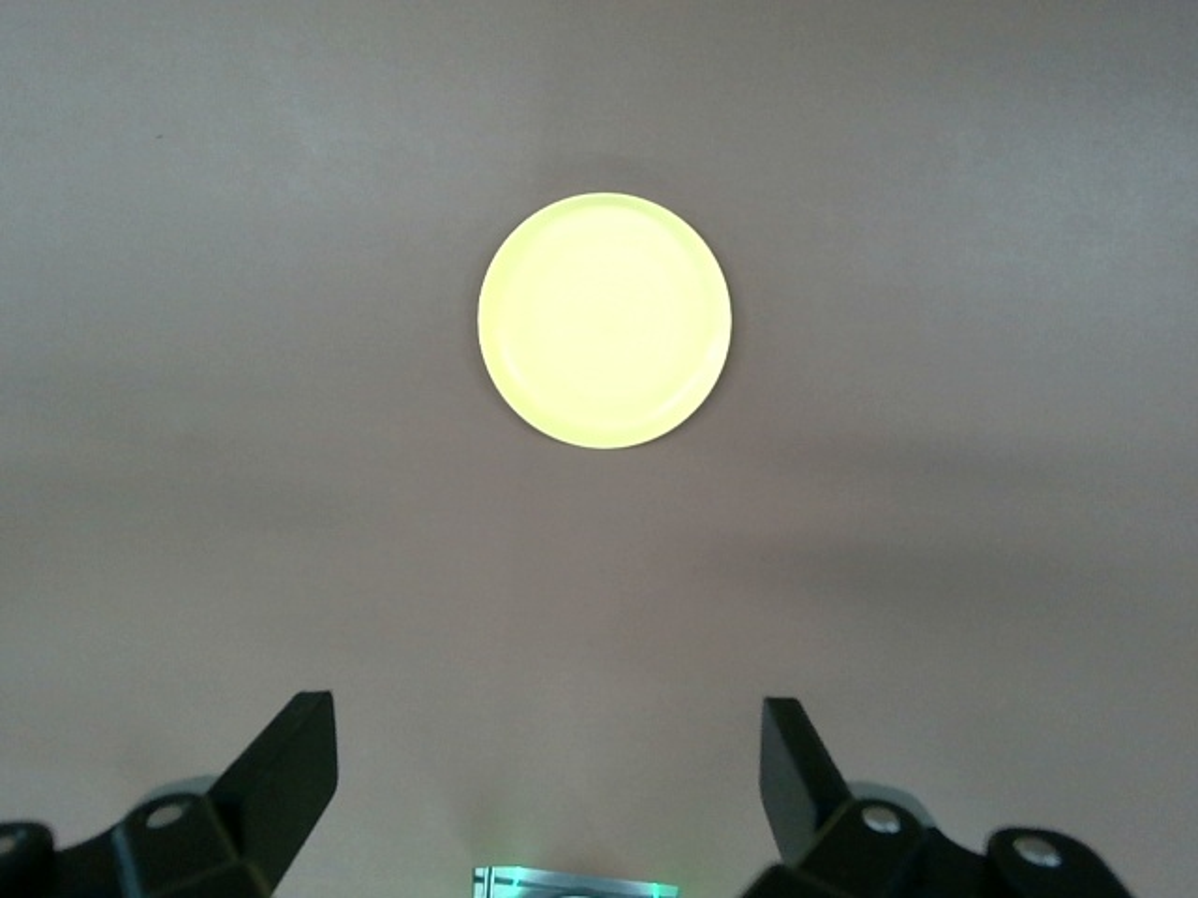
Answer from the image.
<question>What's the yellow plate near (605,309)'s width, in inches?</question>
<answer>Maybe 7 in.</answer>
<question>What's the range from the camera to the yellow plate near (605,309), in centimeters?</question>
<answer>It's about 54 cm away.</answer>
